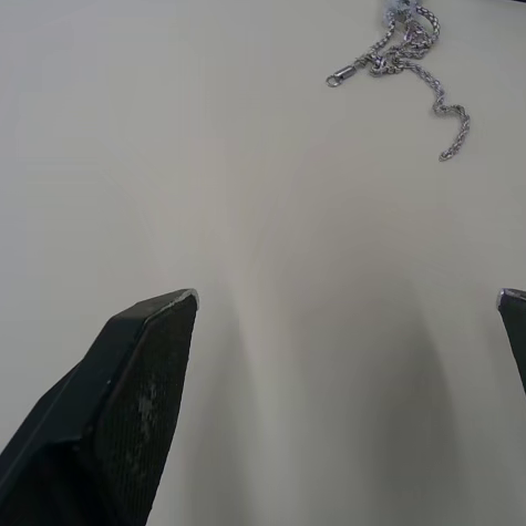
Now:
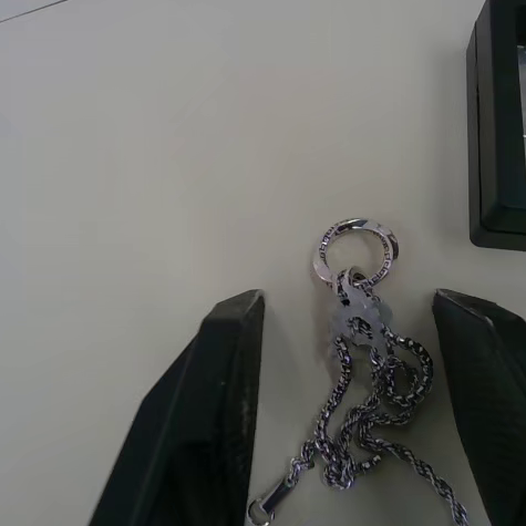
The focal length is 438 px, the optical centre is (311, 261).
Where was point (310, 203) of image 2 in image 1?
out of view
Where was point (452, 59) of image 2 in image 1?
out of view
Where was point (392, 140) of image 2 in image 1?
out of view
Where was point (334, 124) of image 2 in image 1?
out of view
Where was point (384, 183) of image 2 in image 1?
out of view
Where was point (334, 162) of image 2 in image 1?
out of view
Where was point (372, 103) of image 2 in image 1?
out of view
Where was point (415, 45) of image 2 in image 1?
out of view
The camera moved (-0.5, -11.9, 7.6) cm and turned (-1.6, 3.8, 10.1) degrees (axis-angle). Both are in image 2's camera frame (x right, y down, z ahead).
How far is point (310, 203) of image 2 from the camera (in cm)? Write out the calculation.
Same point in image 1: out of view, so can't triangulate
Depth by eye ≈ 11.0 cm
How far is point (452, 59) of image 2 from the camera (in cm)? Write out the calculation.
Same point in image 1: out of view, so can't triangulate
Depth by eye ≈ 12.4 cm
